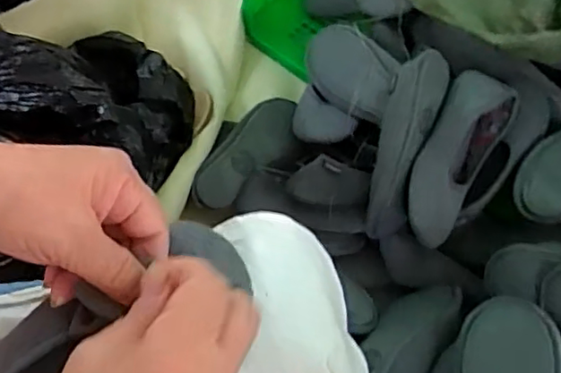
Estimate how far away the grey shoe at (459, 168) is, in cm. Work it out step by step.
Edges: (497, 80), (417, 239)
Real size across the view ≈ 22.4 cm
Size in the image = sqrt((497 - 417)^2 + (239 - 80)^2) = 178 px
Focal length ≈ 610 px
Depth = focal length * real size / size in the image = 610 * 22.4 / 178 = 76.8 cm
